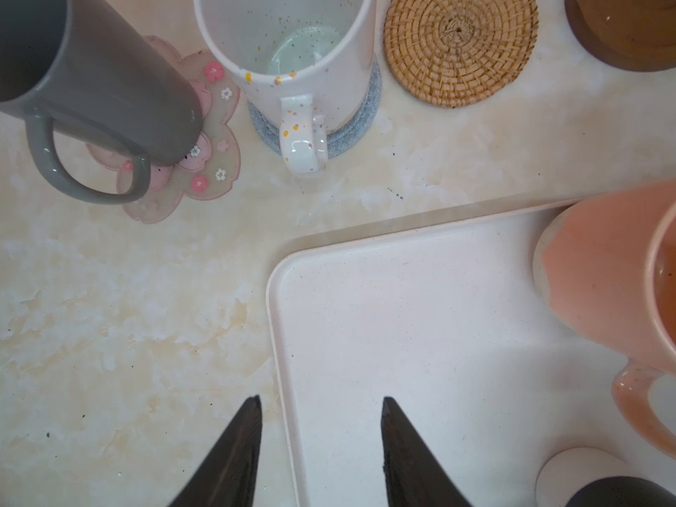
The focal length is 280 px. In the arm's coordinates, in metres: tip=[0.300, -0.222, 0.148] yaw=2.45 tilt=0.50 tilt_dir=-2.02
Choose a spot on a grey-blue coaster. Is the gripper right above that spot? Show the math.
Grey-blue coaster: at (344, 138)
Going straight down, the gripper lands at: (343, 320)
Offset right in the image ≈ 0.002 m
Offset up in the image ≈ 0.133 m
Image right, in the arm's axes = (cos(yaw), sin(yaw)) = (cos(2.45), sin(2.45)) = (-0.770, 0.638)
Image up, in the arm's axes = (-sin(yaw), cos(yaw)) = (-0.638, -0.770)
Move = offset right * image right + offset up * image up = 0.002 * (-0.770, 0.638) + 0.133 * (-0.638, -0.770) = (-0.086, -0.101) m
Goal = tip + move = (0.300, -0.222) + (-0.086, -0.101) = (0.214, -0.323) m
Distance to move = sqrt((-0.086)^2 + (-0.101)^2) = 0.133 m
Lined up (within 0.02 m)? 0.133 >= 0.02, so no
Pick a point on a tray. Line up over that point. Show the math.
Tray: at (412, 315)
Going straight down, the gripper lands at: (343, 320)
Offset right in the image ≈ 0.052 m
Offset up in the image ≈ 0.004 m
Image right, in the arm's axes = (cos(yaw), sin(yaw)) = (cos(2.45), sin(2.45)) = (-0.770, 0.638)
Image up, in the arm's axes = (-sin(yaw), cos(yaw)) = (-0.638, -0.770)
Move = offset right * image right + offset up * image up = 0.052 * (-0.770, 0.638) + 0.004 * (-0.638, -0.770) = (-0.043, 0.030) m
Goal = tip + move = (0.300, -0.222) + (-0.043, 0.030) = (0.257, -0.192) m
Distance to move = sqrt((-0.043)^2 + 0.030^2) = 0.052 m
Lined up before moving (within 0.02 m)? 0.052 >= 0.02, so no
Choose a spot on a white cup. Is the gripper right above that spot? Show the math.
White cup: at (293, 50)
Going straight down, the gripper lands at: (343, 320)
Offset right in the image ≈ -0.039 m
Offset up in the image ≈ 0.202 m
Image right, in the arm's axes = (cos(yaw), sin(yaw)) = (cos(2.45), sin(2.45)) = (-0.770, 0.638)
Image up, in the arm's axes = (-sin(yaw), cos(yaw)) = (-0.638, -0.770)
Move = offset right * image right + offset up * image up = -0.039 * (-0.770, 0.638) + 0.202 * (-0.638, -0.770) = (-0.099, -0.180) m
Goal = tip + move = (0.300, -0.222) + (-0.099, -0.180) = (0.201, -0.402) m
Distance to move = sqrt((-0.099)^2 + (-0.180)^2) = 0.205 m
Lined up (within 0.02 m)? 0.205 >= 0.02, so no
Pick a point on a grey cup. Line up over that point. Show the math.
Grey cup: at (26, 53)
Going straight down, the gripper lands at: (343, 320)
Offset right in the image ≈ -0.192 m
Offset up in the image ≈ 0.166 m
Image right, in the arm's axes = (cos(yaw), sin(yaw)) = (cos(2.45), sin(2.45)) = (-0.770, 0.638)
Image up, in the arm's axes = (-sin(yaw), cos(yaw)) = (-0.638, -0.770)
Move = offset right * image right + offset up * image up = -0.192 * (-0.770, 0.638) + 0.166 * (-0.638, -0.770) = (0.042, -0.250) m
Goal = tip + move = (0.300, -0.222) + (0.042, -0.250) = (0.342, -0.472) m
Distance to move = sqrt(0.042^2 + (-0.250)^2) = 0.254 m
Lined up before moving (within 0.02 m)? 0.254 >= 0.02, so no
